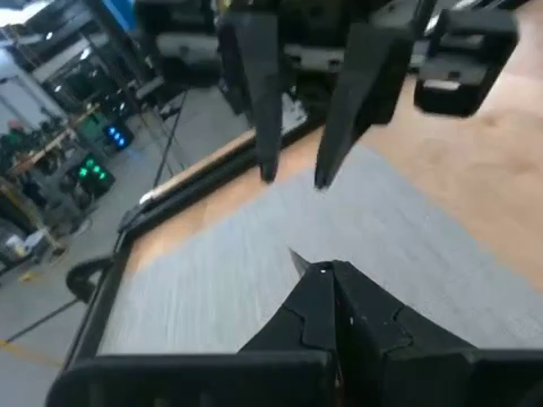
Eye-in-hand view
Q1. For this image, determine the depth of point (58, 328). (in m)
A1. 2.473 meters

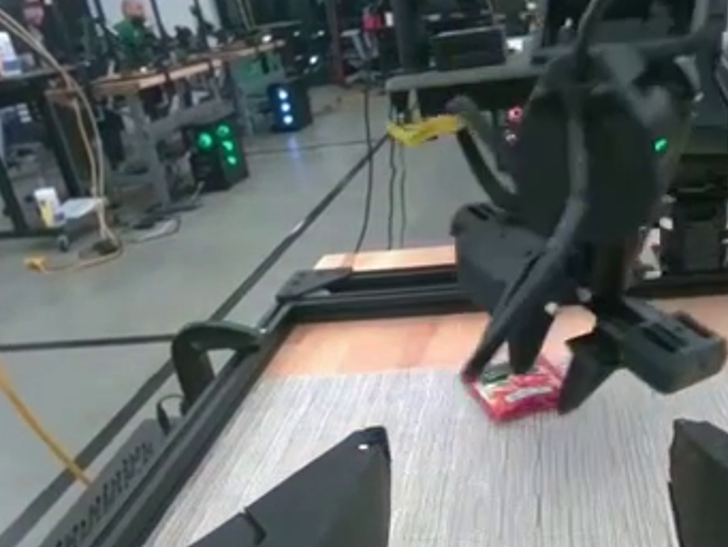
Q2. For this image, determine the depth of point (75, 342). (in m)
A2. 2.939 meters

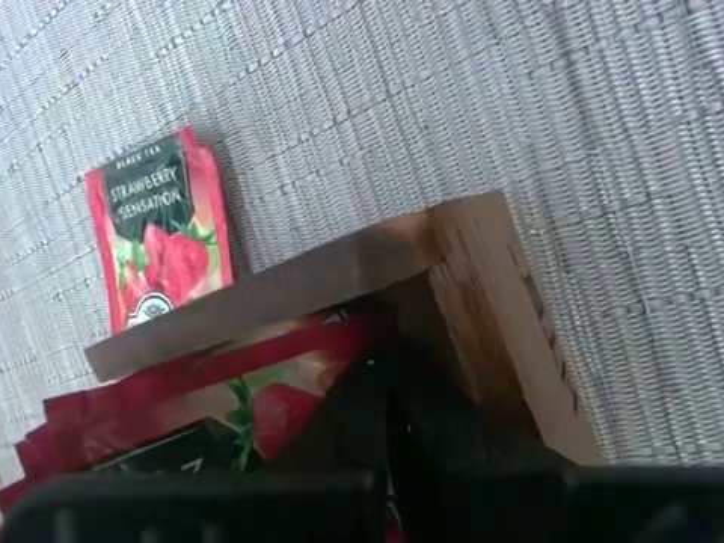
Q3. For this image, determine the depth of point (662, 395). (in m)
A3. 0.106 meters

